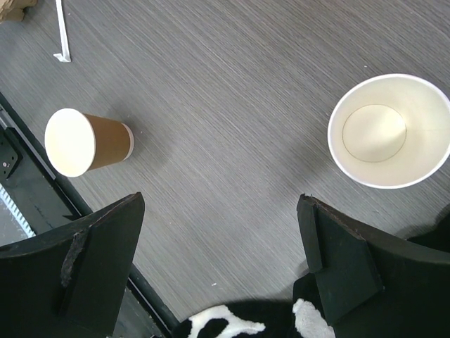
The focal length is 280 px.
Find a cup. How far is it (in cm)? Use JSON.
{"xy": [83, 142], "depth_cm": 34.1}
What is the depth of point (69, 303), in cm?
8.1
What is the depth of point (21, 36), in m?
0.491
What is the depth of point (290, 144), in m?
0.342
